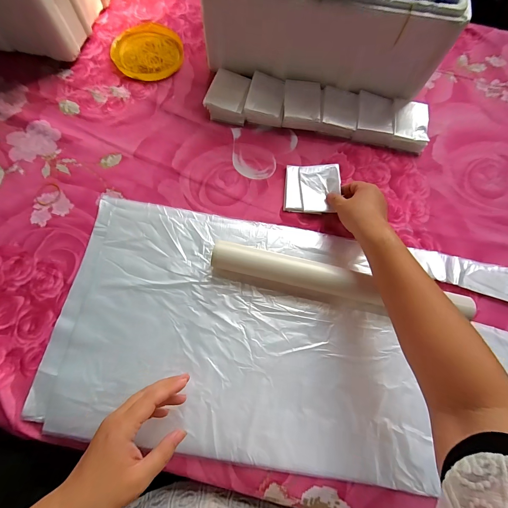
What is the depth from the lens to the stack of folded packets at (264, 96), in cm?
48.6
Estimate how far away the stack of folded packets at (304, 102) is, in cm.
47.8
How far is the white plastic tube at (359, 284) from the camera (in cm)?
36.9
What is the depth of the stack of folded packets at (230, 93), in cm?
48.4
